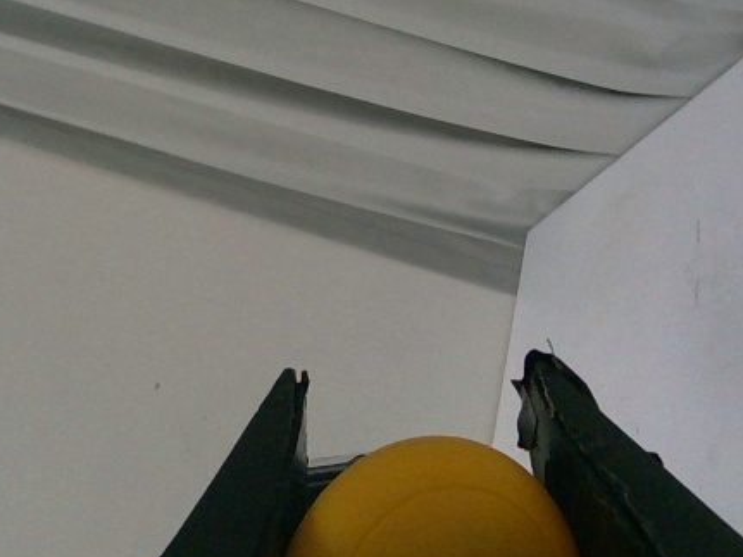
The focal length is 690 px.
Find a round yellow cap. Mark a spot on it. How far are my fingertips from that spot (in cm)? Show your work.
Where the fingertips would meet: pixel (386, 379), depth ~ 10.0 cm
Round yellow cap: pixel (435, 544), depth ~ 7.3 cm
Ahead = object depth - fingertip depth = 7.3 - 10.0 = -2.7 cm
Right of the fingertips ~ 0.3 cm
Down from the fingertips ~ 1.2 cm
Total distance = sqrt(ahead**2 + right**2 + down**2) = sqrt((-2.7)**2 + 0.3**2 + 1.2**2) = 3.0 cm
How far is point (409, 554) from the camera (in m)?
0.07
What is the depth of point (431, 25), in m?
0.56
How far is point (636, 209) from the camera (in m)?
0.67
